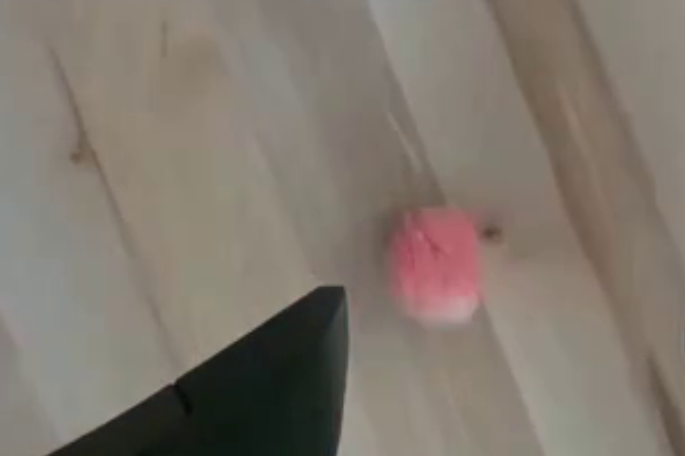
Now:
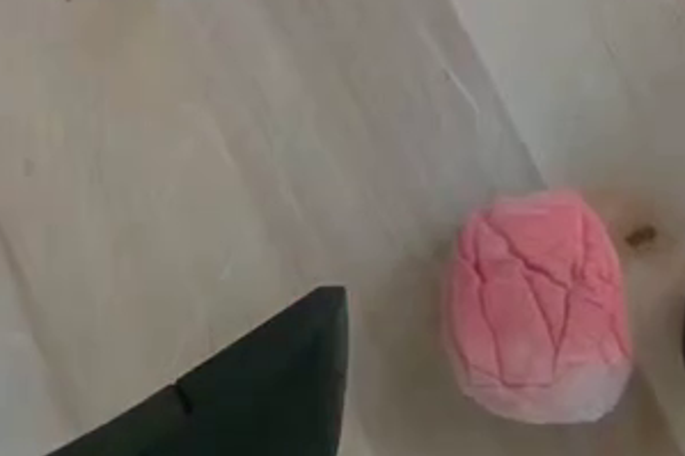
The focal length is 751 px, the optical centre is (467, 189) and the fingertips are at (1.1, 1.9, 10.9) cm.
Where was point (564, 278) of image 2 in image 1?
[452, 255]
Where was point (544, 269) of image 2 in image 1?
[442, 249]
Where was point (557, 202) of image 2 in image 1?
[452, 215]
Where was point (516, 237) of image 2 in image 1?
[429, 232]
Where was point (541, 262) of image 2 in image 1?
[441, 246]
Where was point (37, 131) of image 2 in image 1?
[138, 132]
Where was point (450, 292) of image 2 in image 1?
[395, 259]
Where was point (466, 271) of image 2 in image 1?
[404, 249]
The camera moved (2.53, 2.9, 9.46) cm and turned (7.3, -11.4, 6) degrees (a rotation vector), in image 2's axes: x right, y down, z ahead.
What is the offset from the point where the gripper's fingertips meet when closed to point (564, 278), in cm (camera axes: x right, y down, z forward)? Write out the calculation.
Same point in image 1: (452, 255)
Lens distortion: small
Without the rotation = (452, 255) rotated by (-7.3, 11.4, -6) degrees = (617, 348)
Shift in y = 348 - 278 = 70 px
Pixels from centre = 348 - 189 = 159 px
Depth = (focal length * move down - pixels from centre * move ahead) / shift = (751 * 2.9 - 159 * 9.46) / 70 = (2177.9 - 1504.14) / 70 = 673.76 / 70 = 9.6 cm
Right of the camera = (x - centre x) * depth / focal length = (564 - 467) * 9.6 / 751 = 1.2 cm
Down from the camera = (y - centre y) * depth / focal length = (278 - 189) * 9.6 / 751 = 1.1 cm
Offset = (right, down, depth) - fingertips = (1.2, 1.1, 9.6) - (1.1, 1.9, 10.9) = (0.1, -0.8, -1.3) cm
Between the fingers? maybe
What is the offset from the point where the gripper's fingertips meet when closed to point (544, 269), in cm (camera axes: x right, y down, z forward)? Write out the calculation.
Same point in image 1: (442, 249)
Lens distortion: small
Without the rotation = (442, 249) rotated by (-7.3, 11.4, -6) degrees = (605, 343)
Shift in y = 343 - 269 = 74 px
Pixels from centre = 343 - 189 = 154 px
Depth = (focal length * move down - pixels from centre * move ahead) / shift = (751 * 2.9 - 154 * 9.46) / 74 = (2177.9 - 1456.84) / 74 = 721.06 / 74 = 9.7 cm
Right of the camera = (x - centre x) * depth / focal length = (544 - 467) * 9.7 / 751 = 1.0 cm
Down from the camera = (y - centre y) * depth / focal length = (269 - 189) * 9.7 / 751 = 1.0 cm
Offset = (right, down, depth) - fingertips = (1.0, 1.0, 9.7) - (1.1, 1.9, 10.9) = (-0.1, -0.9, -1.2) cm
Between the fingers? maybe
